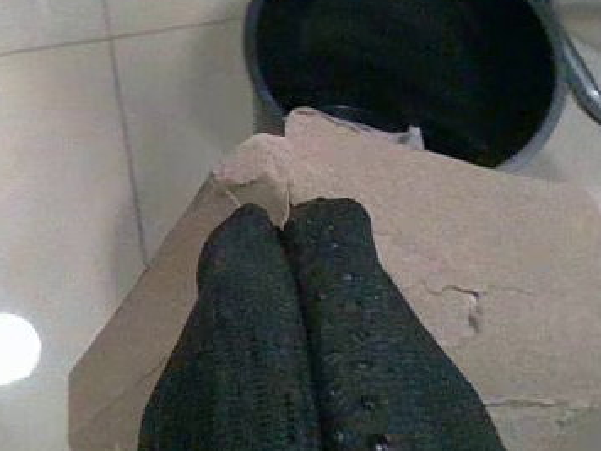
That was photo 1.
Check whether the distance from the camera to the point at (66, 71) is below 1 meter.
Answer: Yes
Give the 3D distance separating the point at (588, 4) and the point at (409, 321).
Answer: 0.949 meters
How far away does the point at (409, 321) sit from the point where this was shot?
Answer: 0.071 meters
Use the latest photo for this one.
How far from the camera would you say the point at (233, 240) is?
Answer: 0.082 meters
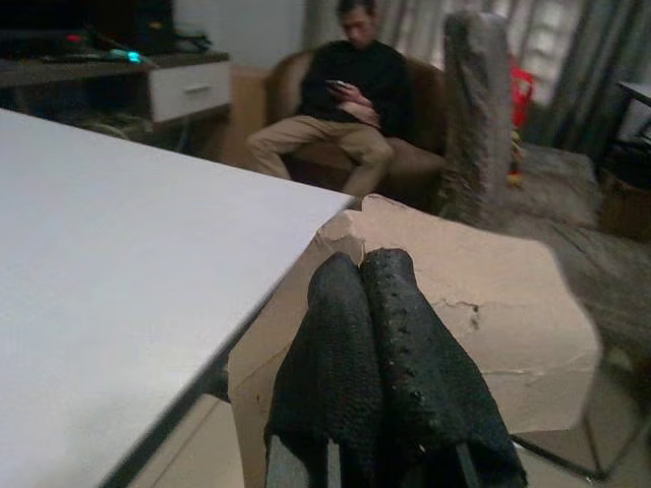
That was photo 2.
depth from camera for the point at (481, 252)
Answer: 0.130 meters
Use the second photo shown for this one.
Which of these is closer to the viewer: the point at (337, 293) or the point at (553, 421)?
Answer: The point at (337, 293)
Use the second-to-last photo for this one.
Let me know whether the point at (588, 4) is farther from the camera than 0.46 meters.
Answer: Yes
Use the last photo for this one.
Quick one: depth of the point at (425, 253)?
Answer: 0.122 meters
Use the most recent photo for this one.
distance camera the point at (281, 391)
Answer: 0.063 meters
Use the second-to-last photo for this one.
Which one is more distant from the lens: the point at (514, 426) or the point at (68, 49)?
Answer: The point at (68, 49)
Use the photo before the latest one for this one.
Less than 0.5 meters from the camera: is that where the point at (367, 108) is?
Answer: No
